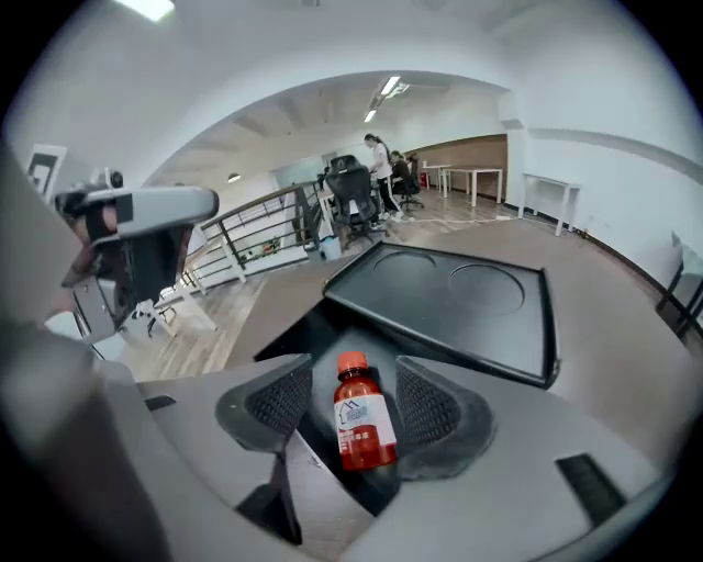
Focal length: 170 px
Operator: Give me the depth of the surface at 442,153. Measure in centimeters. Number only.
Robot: 393.9
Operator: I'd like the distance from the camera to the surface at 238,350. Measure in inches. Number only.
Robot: 10.5
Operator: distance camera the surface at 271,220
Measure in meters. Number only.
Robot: 2.565
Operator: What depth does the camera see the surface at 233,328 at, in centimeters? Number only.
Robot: 159.3
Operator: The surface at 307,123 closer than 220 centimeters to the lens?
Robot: no
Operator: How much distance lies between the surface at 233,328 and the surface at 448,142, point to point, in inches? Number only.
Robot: 240.9
